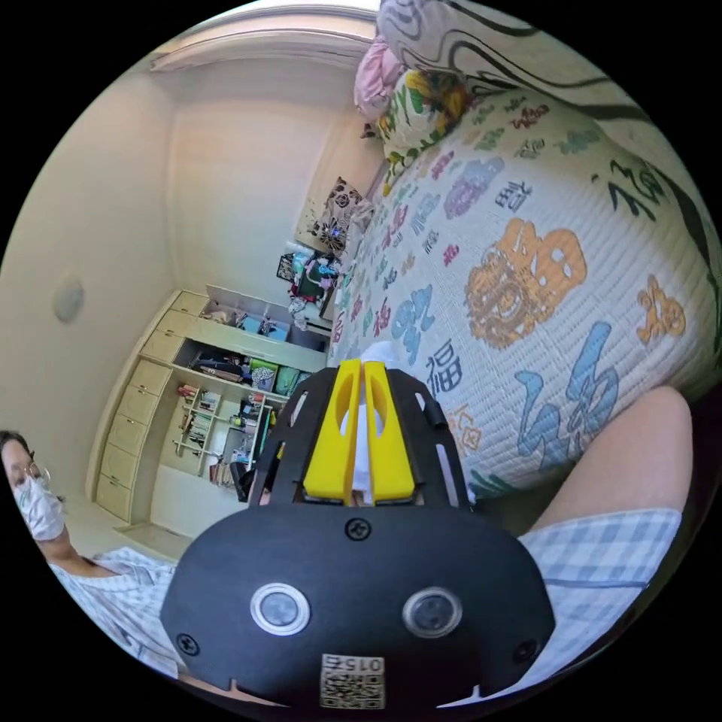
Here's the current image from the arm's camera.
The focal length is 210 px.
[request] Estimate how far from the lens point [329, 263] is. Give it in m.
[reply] 2.01 m
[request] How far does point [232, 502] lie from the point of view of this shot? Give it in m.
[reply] 2.02 m
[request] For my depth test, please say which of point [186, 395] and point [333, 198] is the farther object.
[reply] Point [186, 395]
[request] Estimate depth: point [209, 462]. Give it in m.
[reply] 2.12 m
